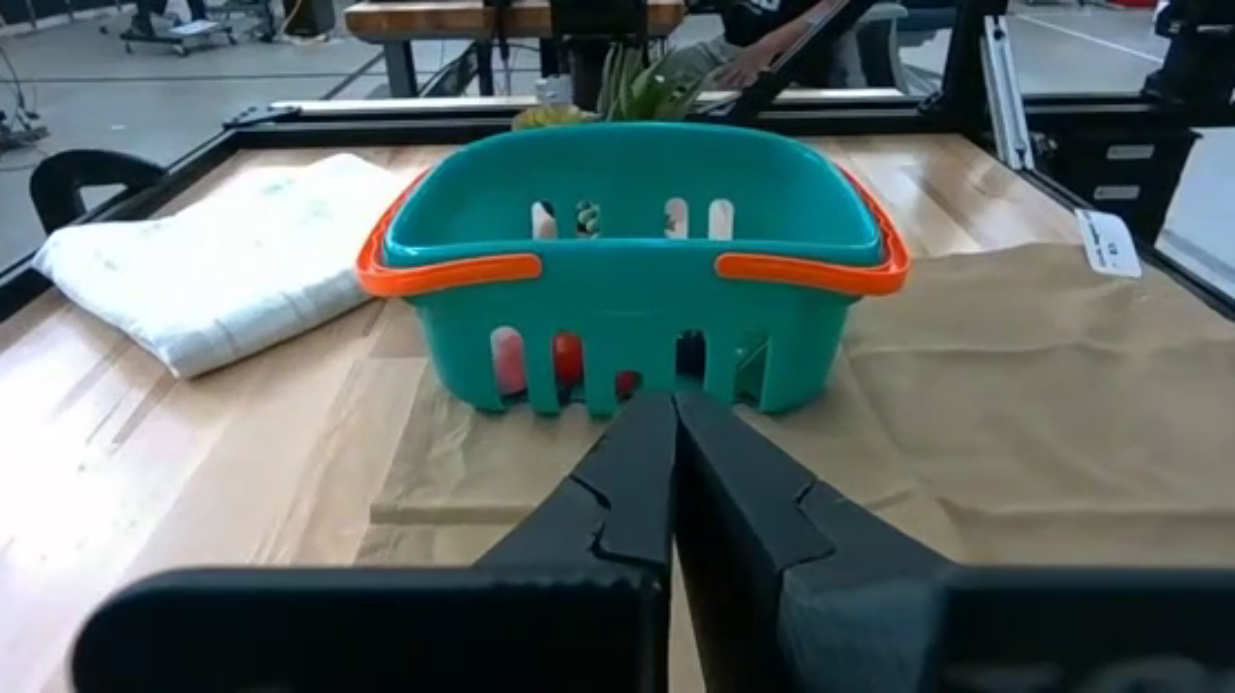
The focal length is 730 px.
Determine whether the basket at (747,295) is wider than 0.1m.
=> yep
